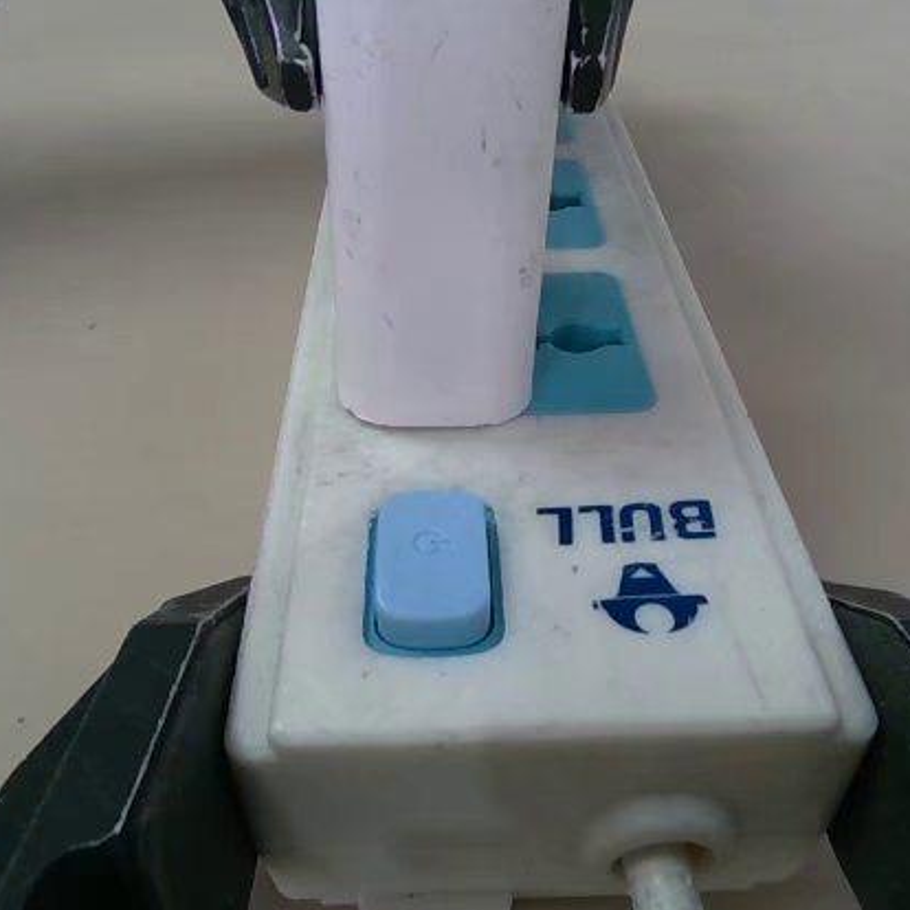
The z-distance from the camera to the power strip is 8 centimeters.
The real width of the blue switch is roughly 1 centimeter.
